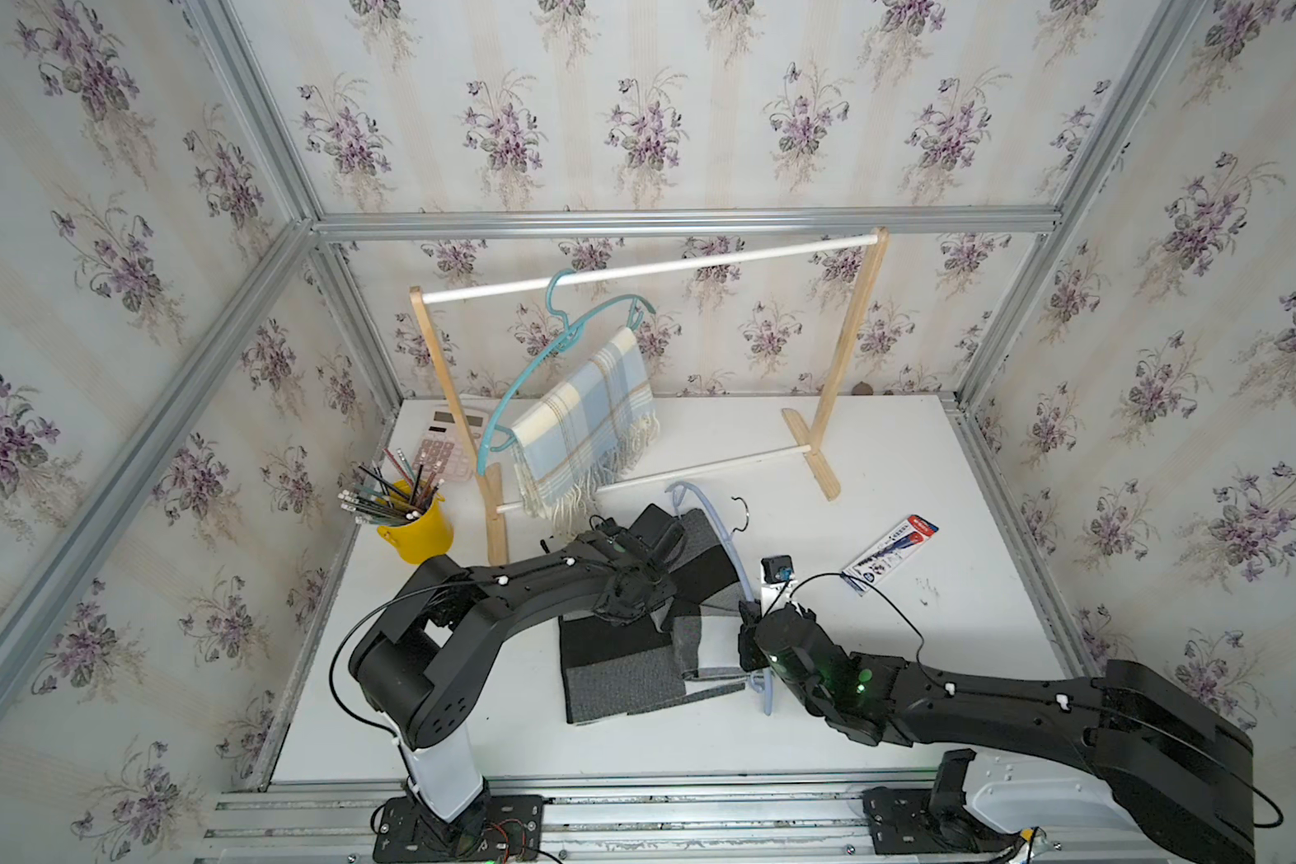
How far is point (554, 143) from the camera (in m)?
0.904
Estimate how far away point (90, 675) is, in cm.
61.0
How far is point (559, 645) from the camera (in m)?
0.891
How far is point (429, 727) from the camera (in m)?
0.466
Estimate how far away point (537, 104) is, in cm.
86.0
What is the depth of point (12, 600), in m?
0.529
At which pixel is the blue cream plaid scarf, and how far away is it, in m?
(592, 435), 0.915 m
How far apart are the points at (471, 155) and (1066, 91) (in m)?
0.860
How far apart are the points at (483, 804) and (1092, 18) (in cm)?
122.4
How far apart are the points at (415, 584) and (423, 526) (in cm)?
44.9
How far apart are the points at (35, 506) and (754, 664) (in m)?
0.756
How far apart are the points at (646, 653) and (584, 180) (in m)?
0.733
